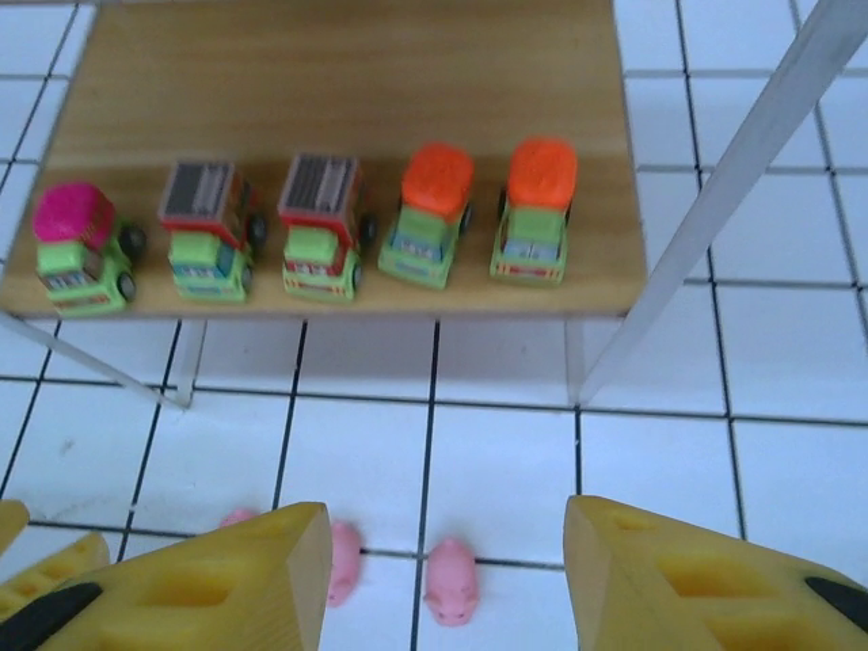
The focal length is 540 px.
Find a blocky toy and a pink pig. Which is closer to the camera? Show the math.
Blocky toy: pixel (88, 250), depth ≈ 21.7 cm
Pink pig: pixel (450, 586), depth ≈ 30.9 cm
Compare the depths: 21.7 < 30.9
Answer: blocky toy
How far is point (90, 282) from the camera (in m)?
0.22
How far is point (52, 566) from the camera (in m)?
0.21
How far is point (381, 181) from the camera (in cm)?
24.7
